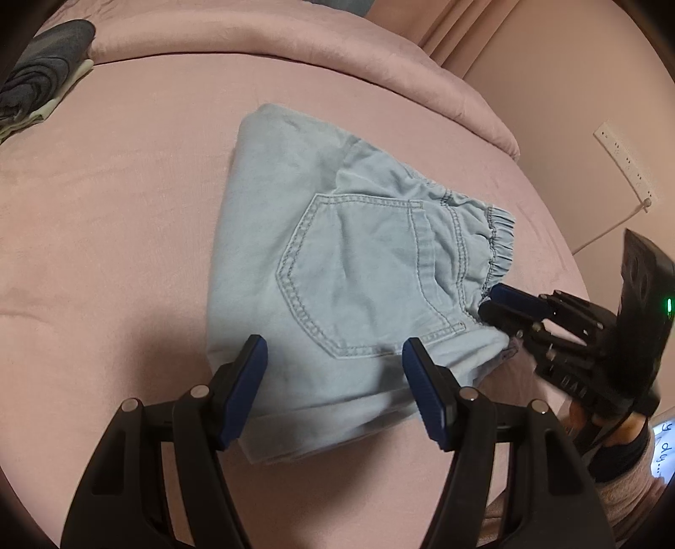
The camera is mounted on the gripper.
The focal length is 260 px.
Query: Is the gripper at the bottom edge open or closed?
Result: Open, jaws wide apart
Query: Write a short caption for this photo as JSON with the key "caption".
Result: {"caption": "Folded light blue denim with a pocket and elastic waistband on a pink bed, with black grippers nearby"}
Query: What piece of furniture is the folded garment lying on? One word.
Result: Bed
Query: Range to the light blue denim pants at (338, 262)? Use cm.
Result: About 16.6 centimetres
